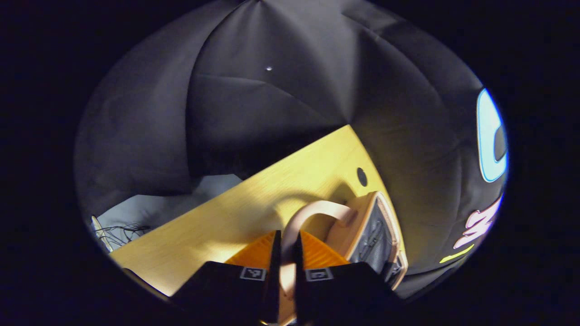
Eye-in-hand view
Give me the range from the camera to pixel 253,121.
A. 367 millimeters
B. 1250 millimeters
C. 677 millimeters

A

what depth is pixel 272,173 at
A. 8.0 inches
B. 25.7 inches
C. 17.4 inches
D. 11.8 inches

A

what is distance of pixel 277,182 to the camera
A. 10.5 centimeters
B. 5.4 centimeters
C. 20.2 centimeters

C

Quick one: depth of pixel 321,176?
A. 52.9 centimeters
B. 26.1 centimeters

B

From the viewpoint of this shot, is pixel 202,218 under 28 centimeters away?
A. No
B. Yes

B

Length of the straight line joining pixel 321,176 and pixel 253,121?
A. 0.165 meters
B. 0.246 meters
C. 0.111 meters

B

